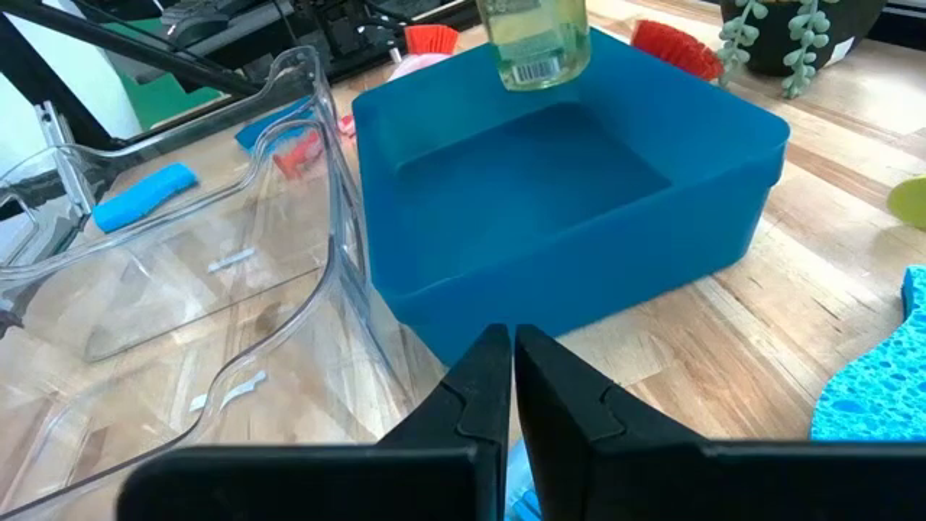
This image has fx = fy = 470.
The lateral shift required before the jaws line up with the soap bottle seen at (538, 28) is 3 cm right.
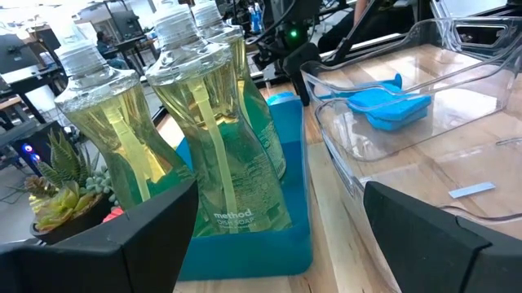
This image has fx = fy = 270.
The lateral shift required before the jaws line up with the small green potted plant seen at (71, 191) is 26 cm left.
